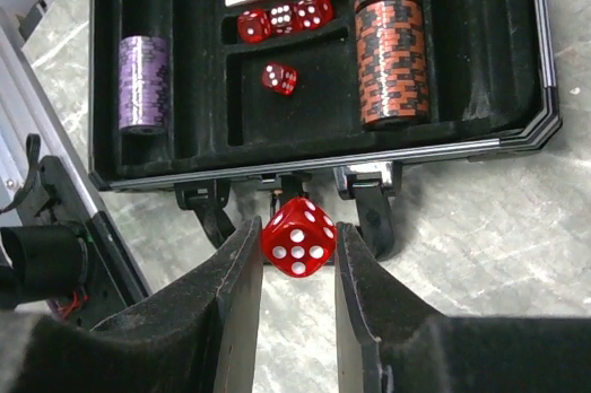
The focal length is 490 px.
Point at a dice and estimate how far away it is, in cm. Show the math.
Pixel: (297, 242)
Edge pixels: (276, 265), (323, 212)
Size in pixels = √((323 − 276)² + (265 − 212)²) = 71 px
True size ≈ 2.1 cm
Depth = focal length × true size / size in pixels = 490 × 2.1 / 71 = 14.5 cm
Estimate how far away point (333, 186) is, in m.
0.323
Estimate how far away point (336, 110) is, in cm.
32.3
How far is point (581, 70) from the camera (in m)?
0.267
